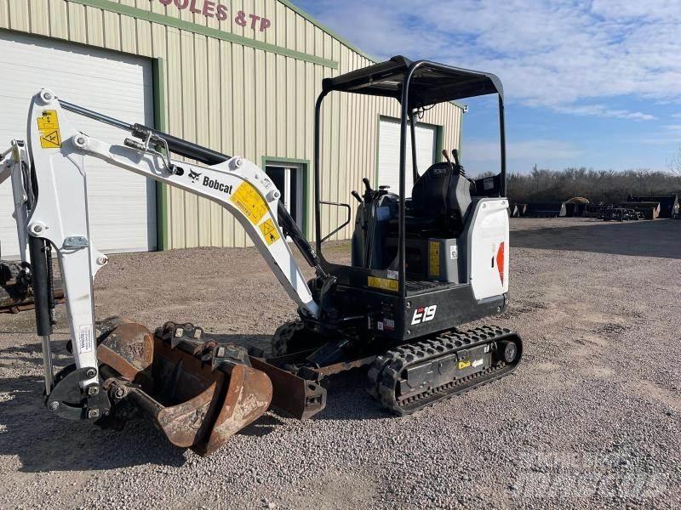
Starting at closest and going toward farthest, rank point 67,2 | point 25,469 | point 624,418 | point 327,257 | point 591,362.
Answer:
1. point 25,469
2. point 624,418
3. point 591,362
4. point 67,2
5. point 327,257

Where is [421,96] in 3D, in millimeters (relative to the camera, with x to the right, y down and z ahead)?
(906, -1770, 5996)

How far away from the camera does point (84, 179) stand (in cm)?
342

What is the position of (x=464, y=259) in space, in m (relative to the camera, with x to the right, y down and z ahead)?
(1.17, 0.04, 5.08)

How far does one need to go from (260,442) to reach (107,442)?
1.11 metres

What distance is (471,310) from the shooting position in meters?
5.14

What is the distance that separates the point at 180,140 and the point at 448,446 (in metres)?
3.01

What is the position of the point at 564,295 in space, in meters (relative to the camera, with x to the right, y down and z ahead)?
(4.04, 0.73, 9.70)

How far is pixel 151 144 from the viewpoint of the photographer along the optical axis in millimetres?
3818

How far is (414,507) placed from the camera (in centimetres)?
324

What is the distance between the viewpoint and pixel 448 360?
4.84m

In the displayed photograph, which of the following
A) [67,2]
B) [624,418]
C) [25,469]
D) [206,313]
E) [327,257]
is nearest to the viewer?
[25,469]

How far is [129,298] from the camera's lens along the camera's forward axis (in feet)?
28.8

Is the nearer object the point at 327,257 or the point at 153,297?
the point at 153,297

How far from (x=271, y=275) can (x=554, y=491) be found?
26.8 feet

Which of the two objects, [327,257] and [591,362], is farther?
[327,257]

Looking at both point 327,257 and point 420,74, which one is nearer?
point 420,74

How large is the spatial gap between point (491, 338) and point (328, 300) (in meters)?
1.69

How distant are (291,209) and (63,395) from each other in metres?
13.0

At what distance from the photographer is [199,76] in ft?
44.4

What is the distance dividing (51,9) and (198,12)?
3435mm

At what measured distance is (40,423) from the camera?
4.23m

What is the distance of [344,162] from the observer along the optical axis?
17.6 m
